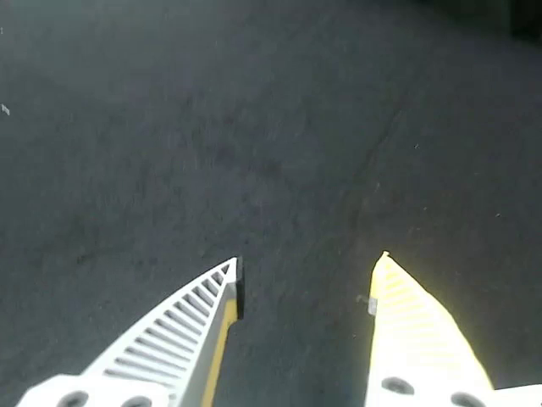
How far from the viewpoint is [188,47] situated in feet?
1.00

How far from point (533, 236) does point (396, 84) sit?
14.0cm

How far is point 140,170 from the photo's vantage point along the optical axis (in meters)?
0.25

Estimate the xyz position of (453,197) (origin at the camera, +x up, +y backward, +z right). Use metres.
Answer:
(0.000, -0.248, 0.123)

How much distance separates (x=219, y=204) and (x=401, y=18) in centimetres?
23.9

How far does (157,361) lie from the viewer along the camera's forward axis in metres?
0.08

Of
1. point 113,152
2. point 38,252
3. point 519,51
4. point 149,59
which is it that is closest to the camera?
point 38,252

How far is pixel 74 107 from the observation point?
0.27 m

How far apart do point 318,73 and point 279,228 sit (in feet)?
0.45

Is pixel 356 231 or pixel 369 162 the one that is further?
pixel 369 162

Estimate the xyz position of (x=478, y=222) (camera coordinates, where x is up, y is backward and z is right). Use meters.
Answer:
(-0.015, -0.241, 0.135)

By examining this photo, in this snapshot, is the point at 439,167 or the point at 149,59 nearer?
the point at 439,167

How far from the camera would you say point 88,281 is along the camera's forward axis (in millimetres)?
210

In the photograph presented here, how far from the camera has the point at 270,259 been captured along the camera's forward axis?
221 millimetres

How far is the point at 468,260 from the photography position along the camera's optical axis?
0.23m

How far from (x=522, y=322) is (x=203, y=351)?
0.20m

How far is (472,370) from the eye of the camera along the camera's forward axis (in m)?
0.08

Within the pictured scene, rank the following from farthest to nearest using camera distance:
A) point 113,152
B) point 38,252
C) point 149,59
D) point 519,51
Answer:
point 519,51 → point 149,59 → point 113,152 → point 38,252

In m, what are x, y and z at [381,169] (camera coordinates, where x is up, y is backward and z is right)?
(0.020, -0.256, 0.079)

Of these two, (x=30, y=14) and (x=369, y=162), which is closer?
(x=369, y=162)

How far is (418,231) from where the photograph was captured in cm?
23.5

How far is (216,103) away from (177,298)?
0.20 meters

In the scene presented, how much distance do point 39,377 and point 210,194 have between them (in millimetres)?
128
